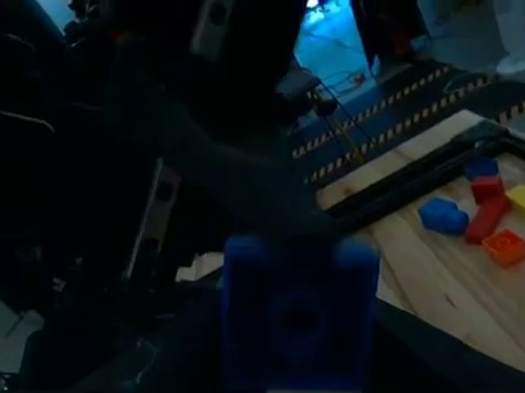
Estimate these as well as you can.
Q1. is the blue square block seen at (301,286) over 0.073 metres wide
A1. no

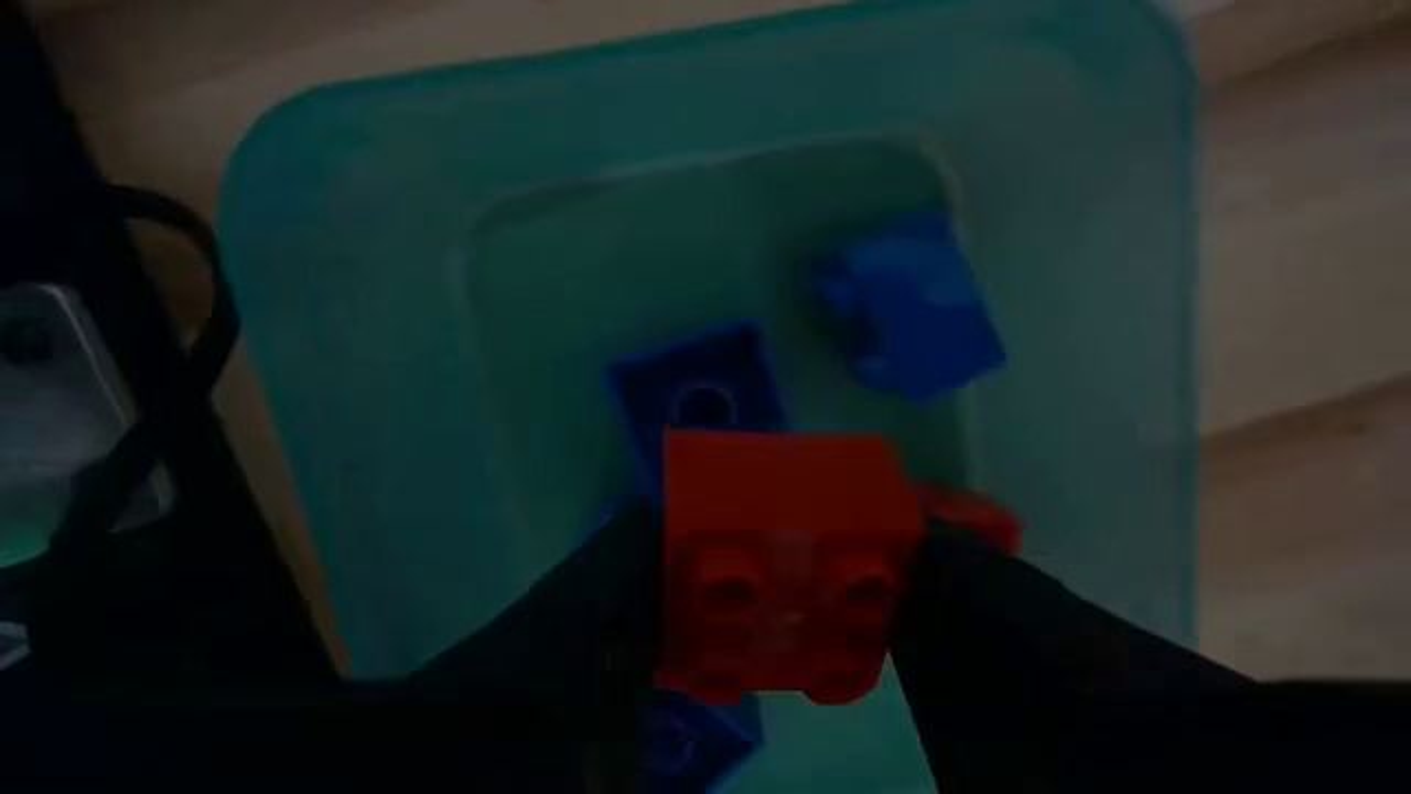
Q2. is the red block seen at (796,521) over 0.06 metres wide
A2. no

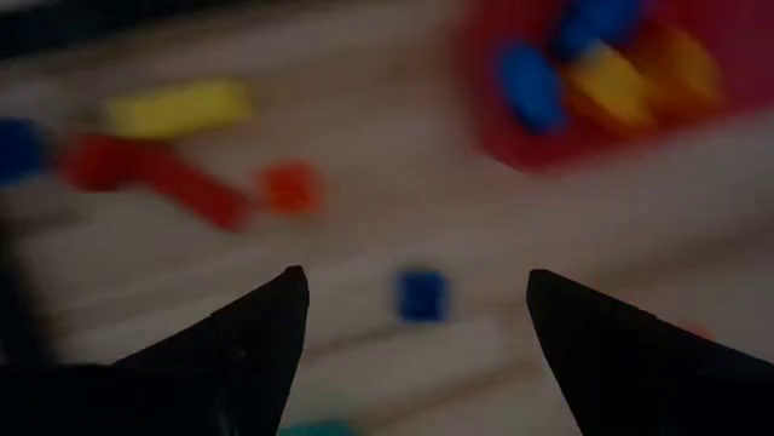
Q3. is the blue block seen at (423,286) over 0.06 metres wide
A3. no

